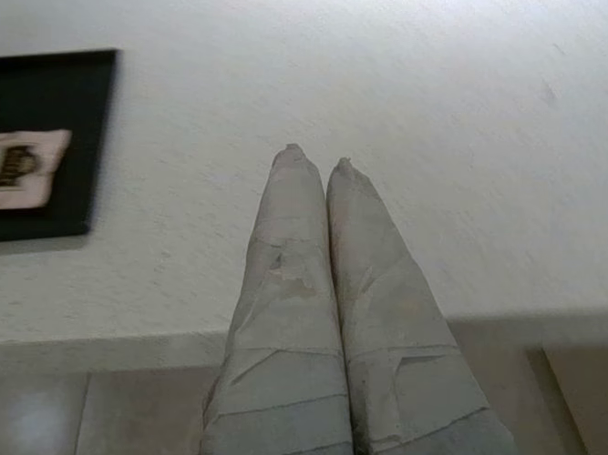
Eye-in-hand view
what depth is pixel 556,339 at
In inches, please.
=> Approximately 15.4 in.
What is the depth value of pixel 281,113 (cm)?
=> Estimated at 51.5 cm.
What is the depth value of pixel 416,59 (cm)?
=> Estimated at 57.7 cm.
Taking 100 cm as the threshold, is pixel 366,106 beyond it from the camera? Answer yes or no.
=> no
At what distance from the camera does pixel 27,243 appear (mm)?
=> I'd estimate 405 mm.
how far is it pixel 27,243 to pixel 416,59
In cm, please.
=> Looks like 39.0 cm.
